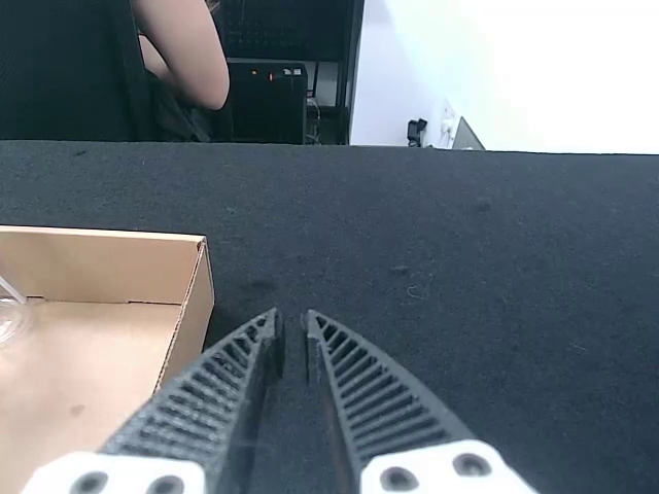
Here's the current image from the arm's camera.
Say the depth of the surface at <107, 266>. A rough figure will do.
Estimated at 0.25 meters.
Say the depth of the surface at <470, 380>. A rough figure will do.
Estimated at 0.24 meters.
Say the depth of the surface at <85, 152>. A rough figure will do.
Estimated at 0.39 meters.
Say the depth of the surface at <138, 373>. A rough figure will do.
Estimated at 0.23 meters.
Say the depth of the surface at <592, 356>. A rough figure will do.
Estimated at 0.25 meters.
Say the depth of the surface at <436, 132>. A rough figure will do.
Estimated at 1.29 meters.
